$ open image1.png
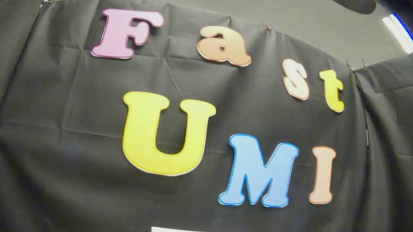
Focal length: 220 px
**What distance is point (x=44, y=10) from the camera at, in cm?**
78.3

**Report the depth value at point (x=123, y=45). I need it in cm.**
88.3

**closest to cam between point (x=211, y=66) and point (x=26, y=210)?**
point (x=26, y=210)

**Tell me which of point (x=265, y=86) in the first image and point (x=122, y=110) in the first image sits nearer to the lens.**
point (x=122, y=110) in the first image

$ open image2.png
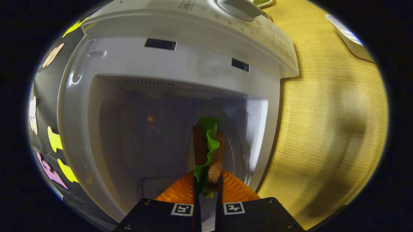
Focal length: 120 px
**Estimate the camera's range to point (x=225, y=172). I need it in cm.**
11.9

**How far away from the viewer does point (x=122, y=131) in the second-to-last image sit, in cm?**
75.3

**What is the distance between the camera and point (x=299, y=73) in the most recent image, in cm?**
12.3

